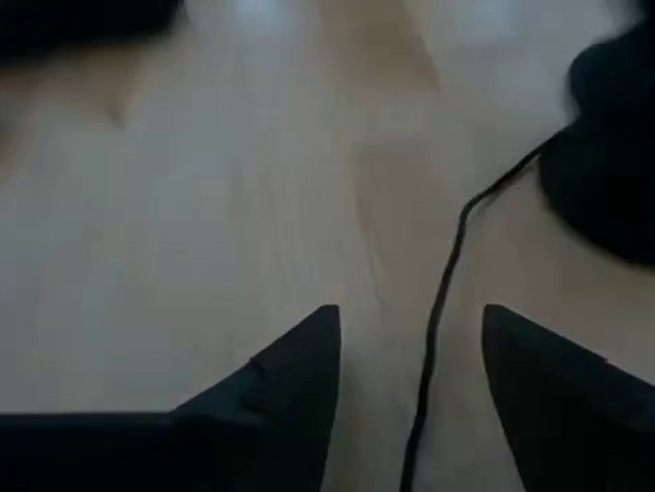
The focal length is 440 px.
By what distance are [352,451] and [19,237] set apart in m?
0.135

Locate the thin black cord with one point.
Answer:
(434, 328)

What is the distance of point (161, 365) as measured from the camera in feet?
0.407

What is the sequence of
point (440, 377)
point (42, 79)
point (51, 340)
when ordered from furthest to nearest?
point (42, 79) > point (51, 340) > point (440, 377)

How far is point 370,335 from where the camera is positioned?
119mm

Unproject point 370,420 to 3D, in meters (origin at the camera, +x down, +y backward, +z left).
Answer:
(0.042, -0.106, -0.011)

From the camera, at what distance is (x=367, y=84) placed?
0.609 ft

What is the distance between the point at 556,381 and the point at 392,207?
0.281 ft

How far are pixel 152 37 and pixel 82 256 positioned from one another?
13.5 cm

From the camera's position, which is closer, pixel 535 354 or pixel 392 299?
pixel 535 354

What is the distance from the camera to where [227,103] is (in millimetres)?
191

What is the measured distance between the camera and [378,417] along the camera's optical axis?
0.348ft

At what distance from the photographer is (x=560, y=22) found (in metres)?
0.194

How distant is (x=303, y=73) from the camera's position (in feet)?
0.644

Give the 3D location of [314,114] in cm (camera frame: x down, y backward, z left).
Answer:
(-5.3, -17.9, 0.5)

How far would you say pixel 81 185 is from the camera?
0.174 m

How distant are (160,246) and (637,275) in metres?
0.145

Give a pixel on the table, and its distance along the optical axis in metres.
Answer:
(202, 205), 0.157 metres
